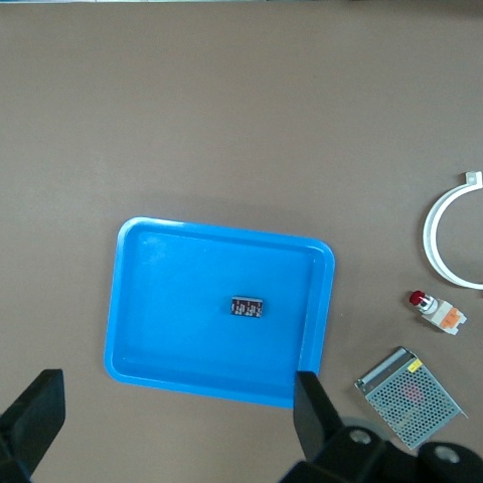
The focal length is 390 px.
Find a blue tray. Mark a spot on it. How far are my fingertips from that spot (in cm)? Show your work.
Where the fingertips would meet: at (178, 393), depth ≈ 16.4 cm
Blue tray: at (176, 337), depth ≈ 63.2 cm
Ahead = object depth − fingertip depth = 63.2 − 16.4 = 46.8 cm
Right of the fingertips ≈ -3.3 cm
Down from the fingertips ≈ 8.6 cm
Total distance = √(ahead² + right² + down²) = √(46.8² + (-3.3)² + 8.6²) = 47.7 cm
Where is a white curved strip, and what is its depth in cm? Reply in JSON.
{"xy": [474, 176], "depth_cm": 58.6}
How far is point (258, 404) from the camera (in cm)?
60.0
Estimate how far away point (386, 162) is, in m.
0.606
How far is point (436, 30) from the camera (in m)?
0.593
